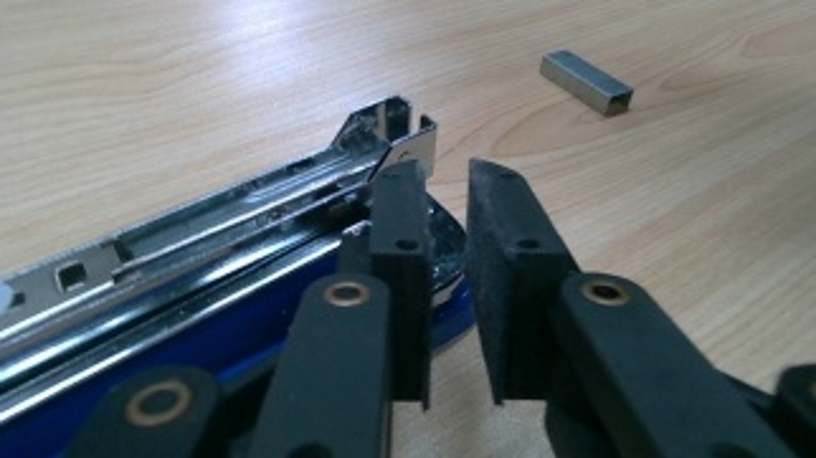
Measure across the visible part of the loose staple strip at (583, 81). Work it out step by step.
Real size ≈ 3.8 cm
Endpoints: (543, 56), (627, 108)
Size in pixels = √((627 − 543)² + (108 − 56)²) = 99 px
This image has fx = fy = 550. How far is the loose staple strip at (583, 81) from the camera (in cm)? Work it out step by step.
Distance = focal length × real size / size in pixels = 550 × 3.8 / 99 = 21.1 cm
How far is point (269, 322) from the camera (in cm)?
9.3
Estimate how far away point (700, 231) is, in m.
0.15
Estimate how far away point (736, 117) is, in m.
0.20
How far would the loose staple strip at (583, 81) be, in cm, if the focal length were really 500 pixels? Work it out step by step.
Distance = focal length × real size / size in pixels = 500 × 3.8 / 99 = 19.2 cm
